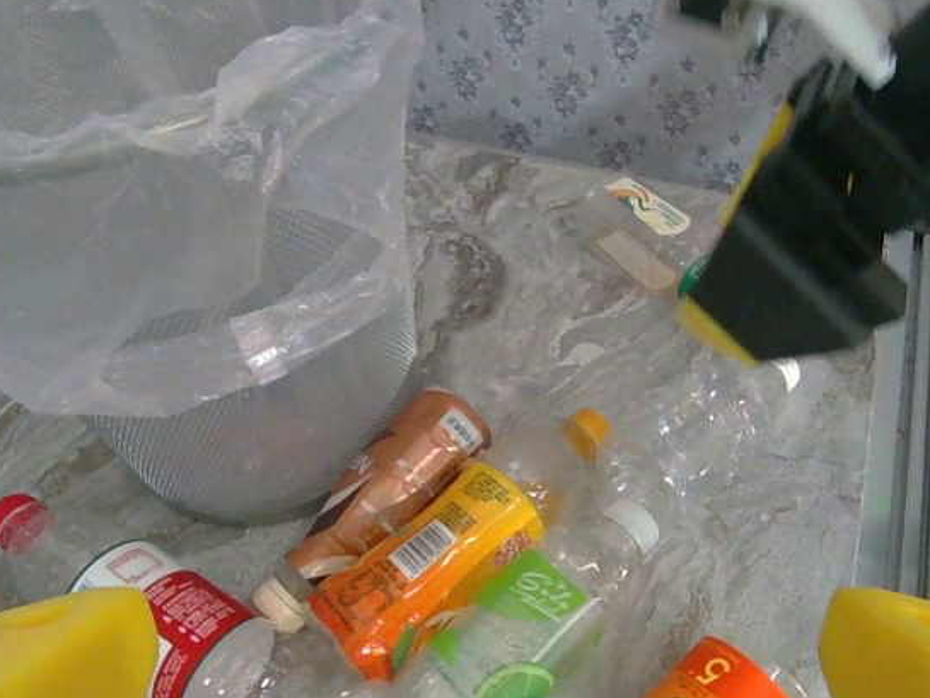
[request] Left or right: which way must the jaws travel to line up with the orange-and-yellow bottle at column 434, row 562? Answer in JSON.
[reply] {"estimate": "left"}
[request] Robot self-check: advance 80 mm in gripper direction; still short of the orange-and-yellow bottle at column 434, row 562? Answer in JSON.
[reply] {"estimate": true}
